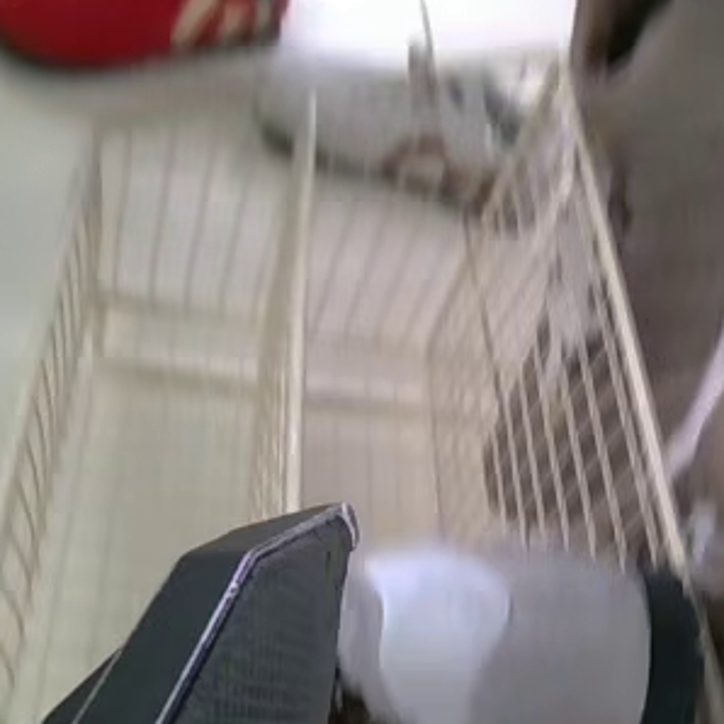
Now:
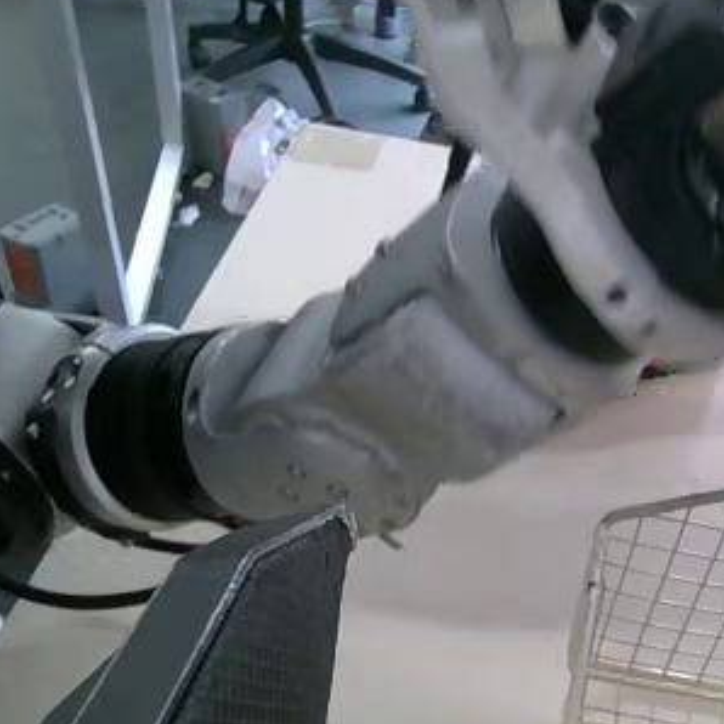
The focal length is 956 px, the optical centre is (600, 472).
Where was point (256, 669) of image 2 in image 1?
on the gripper
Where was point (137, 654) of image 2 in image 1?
on the gripper
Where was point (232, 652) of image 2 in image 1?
on the gripper
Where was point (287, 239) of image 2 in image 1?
out of view
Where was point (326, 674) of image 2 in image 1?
on the gripper
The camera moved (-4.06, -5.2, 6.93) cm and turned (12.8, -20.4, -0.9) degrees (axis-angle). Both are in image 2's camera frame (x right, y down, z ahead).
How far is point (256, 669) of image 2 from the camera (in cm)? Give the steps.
Same point in image 1: it moves with the camera, so can't triangulate
Depth ≈ 7.5 cm
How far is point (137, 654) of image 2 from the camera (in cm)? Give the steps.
Same point in image 1: it moves with the camera, so can't triangulate
Depth ≈ 6.8 cm
